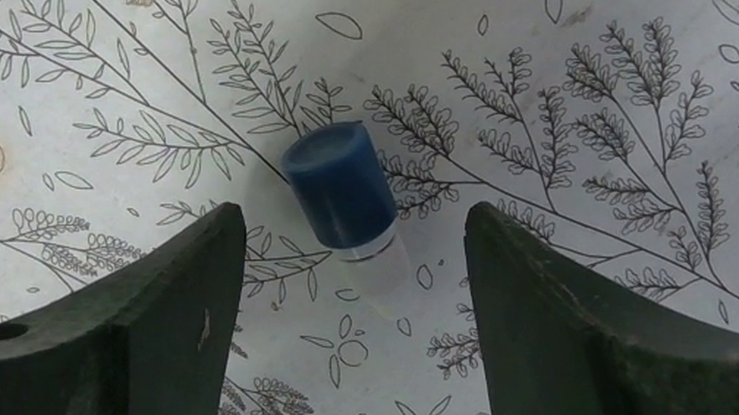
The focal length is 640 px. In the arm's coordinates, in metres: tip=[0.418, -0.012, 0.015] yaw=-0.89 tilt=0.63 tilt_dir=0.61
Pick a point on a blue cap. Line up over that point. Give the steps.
Blue cap: pixel (330, 167)
Going straight down, the gripper lands at: (353, 217)
Offset right in the image ≈ -0.005 m
Offset up in the image ≈ 0.014 m
Image right, in the arm's axes = (cos(yaw), sin(yaw)) = (cos(-0.89), sin(-0.89)) = (0.629, -0.777)
Image up, in the arm's axes = (-sin(yaw), cos(yaw)) = (0.777, 0.629)
Move = offset right × image right + offset up × image up = -0.005 × (0.629, -0.777) + 0.014 × (0.777, 0.629) = (0.008, 0.013) m
Goal = tip + move = (0.418, -0.012) + (0.008, 0.013) = (0.426, 0.001) m
Distance to move = √(0.008² + 0.013²) = 0.015 m
Lined up to begin with (within 0.02 m)? 0.015 < 0.02, so yes
